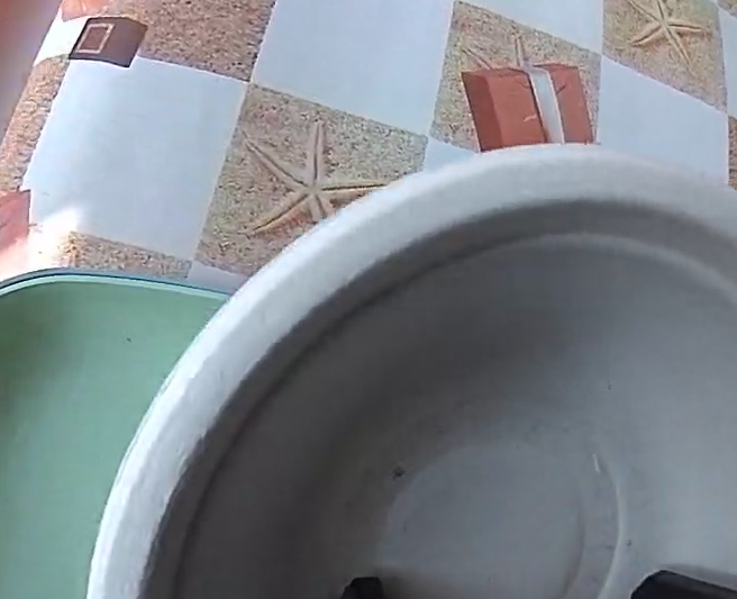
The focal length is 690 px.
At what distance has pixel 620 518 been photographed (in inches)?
4.89

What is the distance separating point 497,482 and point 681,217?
0.194ft

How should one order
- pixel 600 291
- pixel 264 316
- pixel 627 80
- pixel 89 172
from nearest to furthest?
pixel 264 316 → pixel 600 291 → pixel 89 172 → pixel 627 80

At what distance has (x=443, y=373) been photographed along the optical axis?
0.110 metres

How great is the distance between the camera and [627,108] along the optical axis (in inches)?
10.46

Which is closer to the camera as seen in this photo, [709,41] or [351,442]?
[351,442]

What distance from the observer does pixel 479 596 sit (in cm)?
12.2

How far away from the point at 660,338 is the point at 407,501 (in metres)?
0.052

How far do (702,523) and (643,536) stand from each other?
0.013m

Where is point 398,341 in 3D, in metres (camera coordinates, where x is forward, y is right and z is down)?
(0.100, 0.004, 0.006)

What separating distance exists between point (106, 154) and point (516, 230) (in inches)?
6.82

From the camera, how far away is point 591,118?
10.25 inches

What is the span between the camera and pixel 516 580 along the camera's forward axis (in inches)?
4.84

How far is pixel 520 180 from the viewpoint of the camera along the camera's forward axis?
0.083 m

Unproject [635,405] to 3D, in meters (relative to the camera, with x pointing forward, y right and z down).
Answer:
(0.118, 0.048, 0.017)

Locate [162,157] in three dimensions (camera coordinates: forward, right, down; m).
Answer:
(0.224, -0.067, -0.049)

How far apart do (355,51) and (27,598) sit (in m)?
0.218

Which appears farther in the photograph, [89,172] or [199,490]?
[89,172]

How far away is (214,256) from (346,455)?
125 millimetres

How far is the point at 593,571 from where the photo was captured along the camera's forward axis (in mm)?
124

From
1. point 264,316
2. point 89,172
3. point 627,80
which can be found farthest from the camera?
point 627,80

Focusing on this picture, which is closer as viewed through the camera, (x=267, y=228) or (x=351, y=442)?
(x=351, y=442)

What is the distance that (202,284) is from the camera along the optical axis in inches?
8.48
